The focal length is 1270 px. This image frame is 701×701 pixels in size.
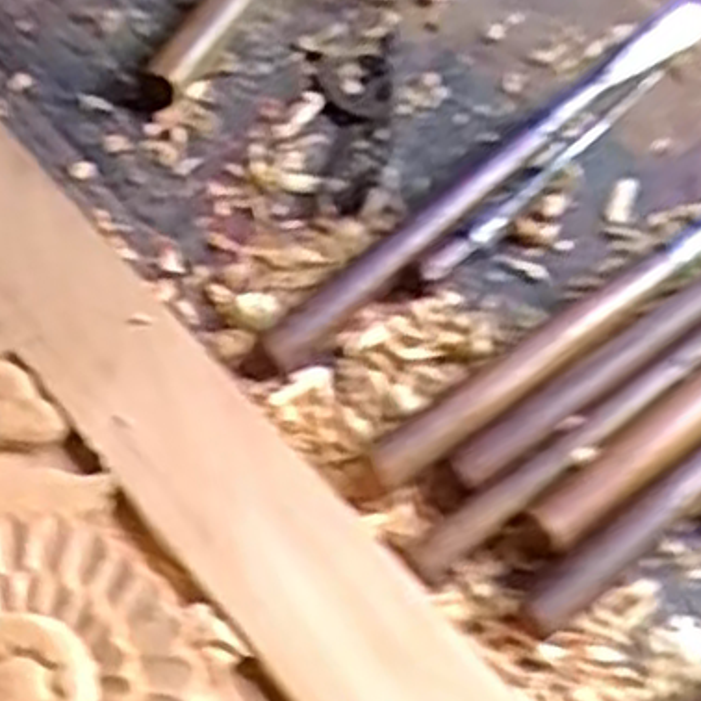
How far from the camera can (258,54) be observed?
0.579 m

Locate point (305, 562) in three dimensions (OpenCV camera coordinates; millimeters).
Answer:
(-13, 63, 375)

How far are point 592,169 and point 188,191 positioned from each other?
166 millimetres

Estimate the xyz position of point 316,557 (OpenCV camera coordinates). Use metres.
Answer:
(-0.010, 0.062, 0.376)

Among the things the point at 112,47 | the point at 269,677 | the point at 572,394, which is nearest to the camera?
the point at 269,677

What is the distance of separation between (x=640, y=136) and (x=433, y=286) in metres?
0.119

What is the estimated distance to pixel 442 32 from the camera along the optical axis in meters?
0.586

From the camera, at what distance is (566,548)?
434mm

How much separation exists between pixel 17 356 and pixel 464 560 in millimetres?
166

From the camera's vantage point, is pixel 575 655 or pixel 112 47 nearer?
pixel 575 655

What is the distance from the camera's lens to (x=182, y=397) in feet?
1.323

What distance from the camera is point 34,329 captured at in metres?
0.414

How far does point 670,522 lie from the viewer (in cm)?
44.4

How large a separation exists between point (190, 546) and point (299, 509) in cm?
3.5

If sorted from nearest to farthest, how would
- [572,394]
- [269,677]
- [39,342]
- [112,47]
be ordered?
1. [269,677]
2. [39,342]
3. [572,394]
4. [112,47]

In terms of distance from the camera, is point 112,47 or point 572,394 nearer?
point 572,394

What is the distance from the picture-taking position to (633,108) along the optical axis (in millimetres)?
559

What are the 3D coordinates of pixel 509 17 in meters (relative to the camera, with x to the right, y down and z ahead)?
(0.070, -0.148, 0.591)

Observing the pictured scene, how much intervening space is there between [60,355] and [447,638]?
0.155 metres

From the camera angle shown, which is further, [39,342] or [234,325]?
[234,325]

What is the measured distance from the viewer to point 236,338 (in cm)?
48.9

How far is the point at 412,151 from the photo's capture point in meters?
0.547

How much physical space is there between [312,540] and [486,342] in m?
0.144
